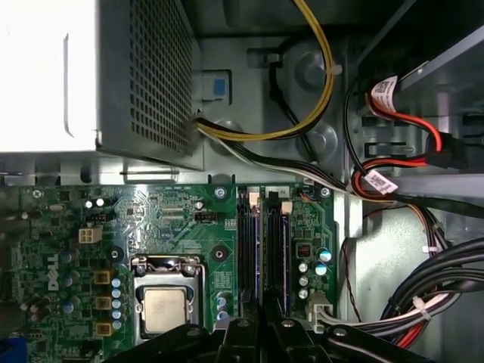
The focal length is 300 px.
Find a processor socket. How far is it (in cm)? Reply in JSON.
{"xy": [167, 306], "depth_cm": 20.6}
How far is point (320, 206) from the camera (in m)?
0.208
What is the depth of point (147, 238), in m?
0.212
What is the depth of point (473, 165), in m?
0.209
